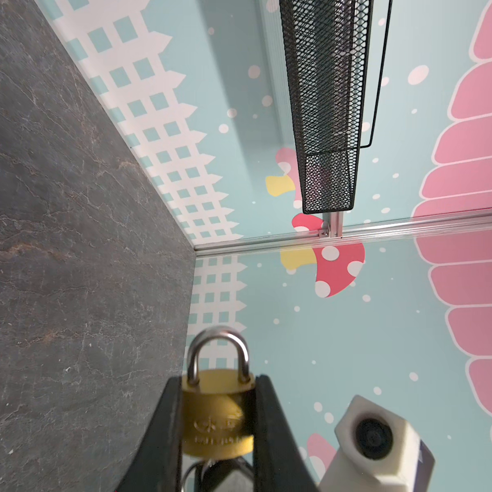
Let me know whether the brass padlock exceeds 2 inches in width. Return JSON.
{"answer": false}
